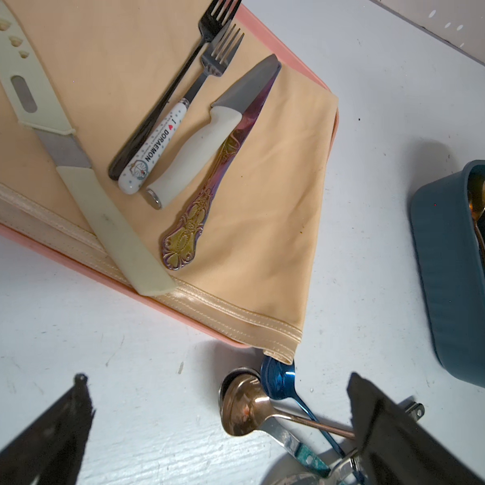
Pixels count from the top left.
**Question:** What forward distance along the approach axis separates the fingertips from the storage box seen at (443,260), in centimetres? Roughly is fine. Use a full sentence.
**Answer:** In the pointing direction, the distance still to close between the jaws and the storage box seen at (443,260) is 19 centimetres.

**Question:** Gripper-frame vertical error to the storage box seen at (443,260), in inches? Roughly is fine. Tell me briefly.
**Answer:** Go 3 inches down.

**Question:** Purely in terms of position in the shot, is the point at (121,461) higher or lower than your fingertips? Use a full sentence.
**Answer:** The point at (121,461) is lower in the shot.

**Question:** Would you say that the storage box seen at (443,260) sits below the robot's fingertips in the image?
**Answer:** No.

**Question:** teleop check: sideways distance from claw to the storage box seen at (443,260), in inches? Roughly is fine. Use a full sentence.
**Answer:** The horizontal offset in the image from the tool tip to the storage box seen at (443,260) is 10 inches right.

